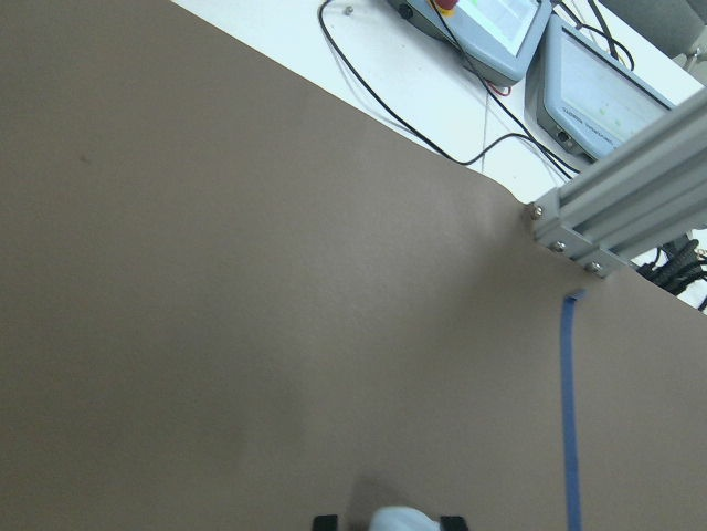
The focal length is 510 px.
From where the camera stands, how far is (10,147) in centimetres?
20.9

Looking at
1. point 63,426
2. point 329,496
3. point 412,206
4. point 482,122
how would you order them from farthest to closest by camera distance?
point 482,122, point 412,206, point 329,496, point 63,426

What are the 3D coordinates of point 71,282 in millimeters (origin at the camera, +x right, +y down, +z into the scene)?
(-110, 5, 199)

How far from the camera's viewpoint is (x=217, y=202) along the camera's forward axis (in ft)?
0.80

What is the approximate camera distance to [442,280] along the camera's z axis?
29.4cm

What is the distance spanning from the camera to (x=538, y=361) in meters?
0.30

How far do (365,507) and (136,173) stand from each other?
0.581ft

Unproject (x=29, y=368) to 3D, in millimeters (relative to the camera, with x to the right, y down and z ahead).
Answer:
(-114, 35, 180)

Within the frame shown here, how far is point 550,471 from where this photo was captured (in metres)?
0.27

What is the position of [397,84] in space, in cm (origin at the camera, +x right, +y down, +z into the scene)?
(4.4, -18.9, 53.0)

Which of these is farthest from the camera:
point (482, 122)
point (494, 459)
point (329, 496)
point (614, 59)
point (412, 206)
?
point (614, 59)

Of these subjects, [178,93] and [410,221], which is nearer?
[178,93]

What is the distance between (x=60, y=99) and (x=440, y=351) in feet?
0.71

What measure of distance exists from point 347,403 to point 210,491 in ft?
0.23

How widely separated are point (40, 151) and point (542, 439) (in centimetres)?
28.2

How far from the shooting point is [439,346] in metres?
0.27

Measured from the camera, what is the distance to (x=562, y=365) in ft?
1.02

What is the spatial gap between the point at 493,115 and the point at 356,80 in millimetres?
182

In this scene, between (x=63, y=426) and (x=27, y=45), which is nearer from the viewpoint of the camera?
(x=63, y=426)

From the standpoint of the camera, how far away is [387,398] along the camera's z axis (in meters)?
0.24

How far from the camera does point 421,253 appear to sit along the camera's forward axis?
295 millimetres

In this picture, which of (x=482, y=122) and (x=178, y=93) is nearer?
(x=178, y=93)

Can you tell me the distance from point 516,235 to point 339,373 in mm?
169
